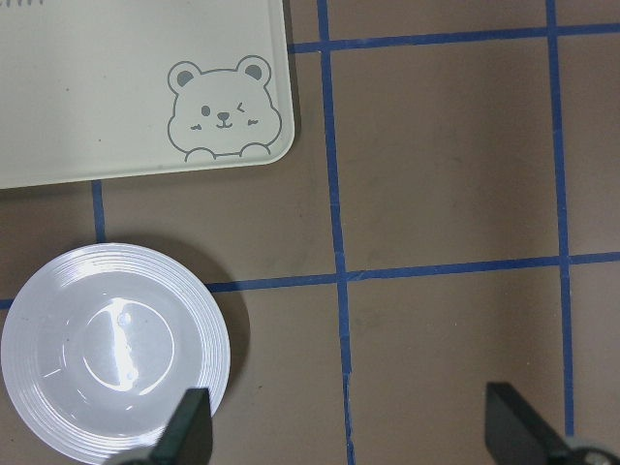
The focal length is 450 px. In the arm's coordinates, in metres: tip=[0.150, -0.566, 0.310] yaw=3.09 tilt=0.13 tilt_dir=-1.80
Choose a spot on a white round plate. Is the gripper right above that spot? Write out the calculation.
White round plate: at (115, 353)
Spot straight below the gripper: (318, 292)
Error right in the image ≈ -0.212 m
Error up in the image ≈ -0.059 m
Image right, in the arm's axes = (cos(yaw), sin(yaw)) = (cos(3.09), sin(3.09)) = (-0.999, 0.052)
Image up, in the arm's axes = (-sin(yaw), cos(yaw)) = (-0.052, -0.999)
Move = error right × image right + error up × image up = -0.212 × (-0.999, 0.052) + (-0.059) × (-0.052, -0.999) = (0.215, 0.048) m
Goal = tip + move = (0.150, -0.566) + (0.215, 0.048) = (0.365, -0.518) m
Distance to move = √(0.215² + 0.048²) = 0.220 m
Lined up (within 0.02 m)? 0.220 ≥ 0.02, so no
